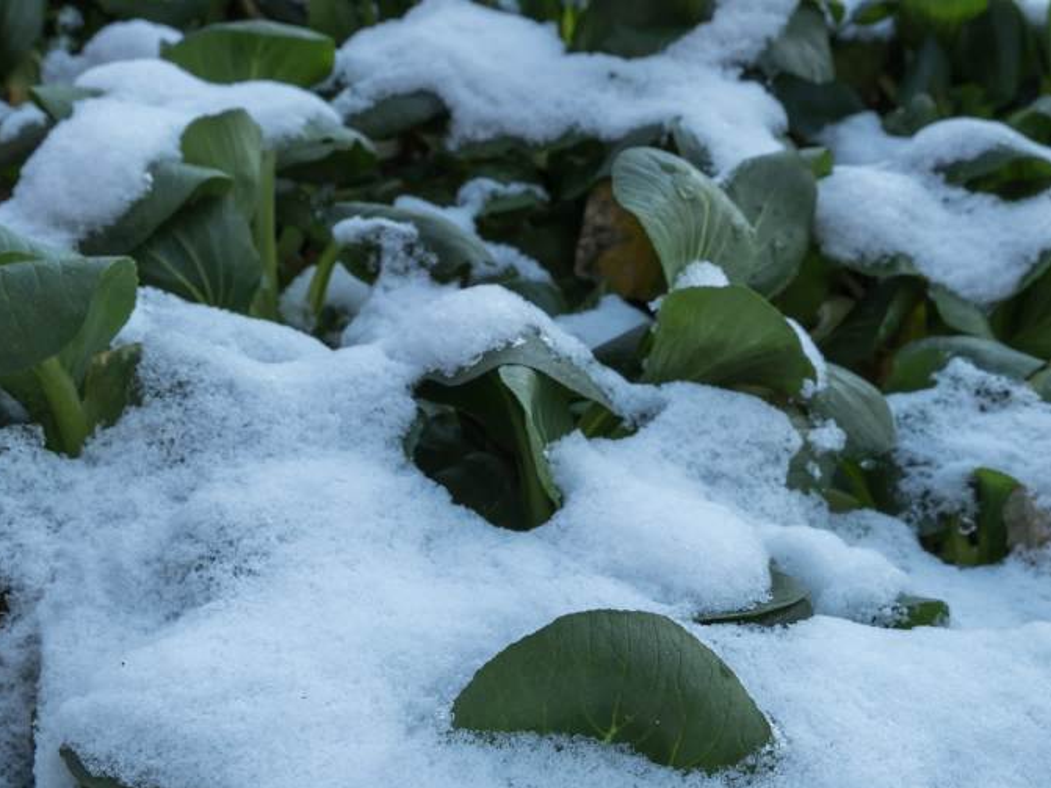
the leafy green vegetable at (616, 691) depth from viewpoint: 51.0 cm
